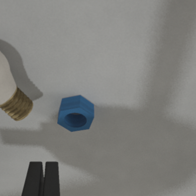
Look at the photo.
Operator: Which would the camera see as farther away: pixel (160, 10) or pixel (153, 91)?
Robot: pixel (153, 91)
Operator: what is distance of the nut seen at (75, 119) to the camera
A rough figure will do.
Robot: 12 cm
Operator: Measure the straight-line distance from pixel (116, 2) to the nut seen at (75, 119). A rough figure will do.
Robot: 6 cm
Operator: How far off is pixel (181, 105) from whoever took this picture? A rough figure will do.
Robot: 12 cm
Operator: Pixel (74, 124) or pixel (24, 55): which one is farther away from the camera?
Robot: pixel (74, 124)
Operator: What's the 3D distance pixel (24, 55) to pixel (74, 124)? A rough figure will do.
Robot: 4 cm
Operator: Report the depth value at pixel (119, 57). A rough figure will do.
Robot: 10 cm
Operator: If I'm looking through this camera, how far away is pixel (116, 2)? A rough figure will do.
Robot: 9 cm
